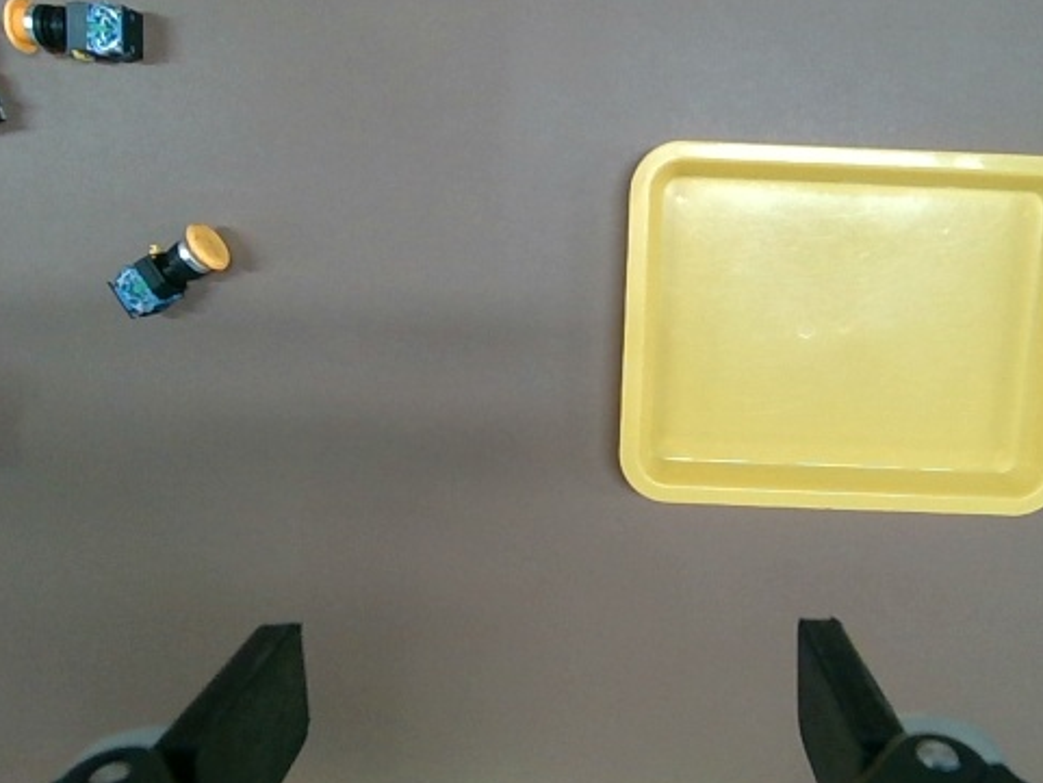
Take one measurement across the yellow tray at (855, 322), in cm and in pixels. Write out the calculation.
True size ≈ 26.3 cm
Opposite edges: (852, 509), (866, 151)
Apparent size = √((866 − 852)² + (509 − 151)²) = 358 px
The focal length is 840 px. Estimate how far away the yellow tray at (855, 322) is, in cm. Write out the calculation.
Distance from the camera = focal length × true size / apparent size = 840 × 26.3 / 358 = 61.7 cm
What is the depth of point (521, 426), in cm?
64.9
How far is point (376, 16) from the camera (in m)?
0.605
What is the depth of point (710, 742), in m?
0.686
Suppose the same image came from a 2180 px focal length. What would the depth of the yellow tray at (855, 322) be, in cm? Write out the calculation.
Distance from the camera = focal length × true size / apparent size = 2180 × 26.3 / 358 = 160.2 cm
